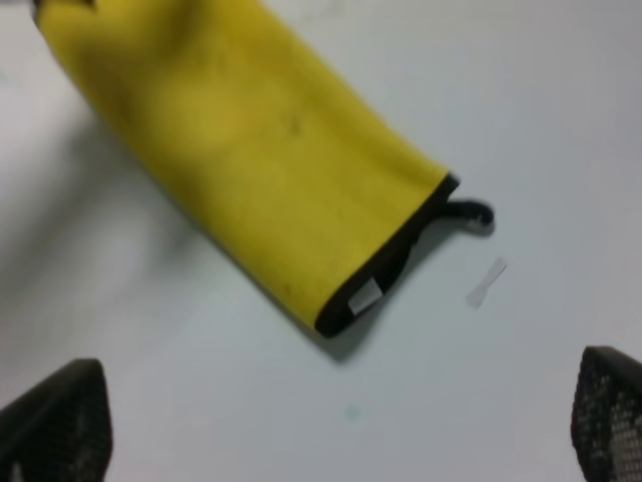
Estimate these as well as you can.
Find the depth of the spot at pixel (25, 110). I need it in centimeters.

around 41.5 cm

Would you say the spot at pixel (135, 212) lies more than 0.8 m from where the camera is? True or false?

false

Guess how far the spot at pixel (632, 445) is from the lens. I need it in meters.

around 0.101 m

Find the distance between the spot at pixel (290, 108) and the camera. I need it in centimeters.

around 41.0 cm

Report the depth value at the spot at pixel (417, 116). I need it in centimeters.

around 43.2 cm

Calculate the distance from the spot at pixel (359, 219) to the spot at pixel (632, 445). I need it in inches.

around 11.5 in

